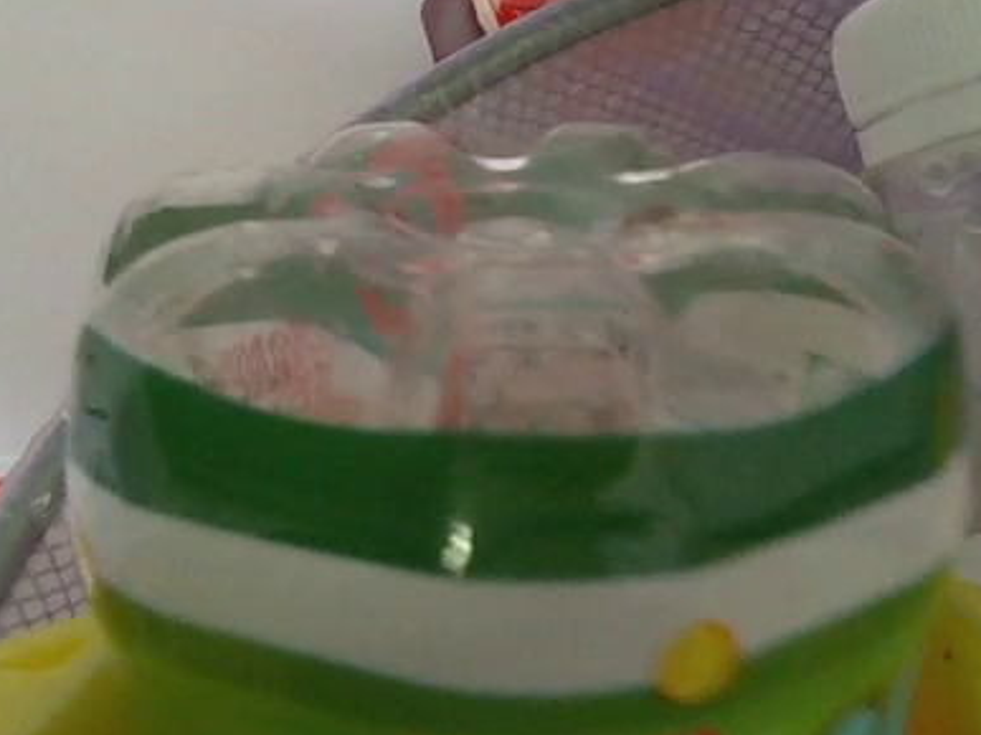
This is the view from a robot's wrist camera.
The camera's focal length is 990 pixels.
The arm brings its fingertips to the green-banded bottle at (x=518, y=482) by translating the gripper 0.1 inches to the left, 1.0 inches up and 0.4 inches back.
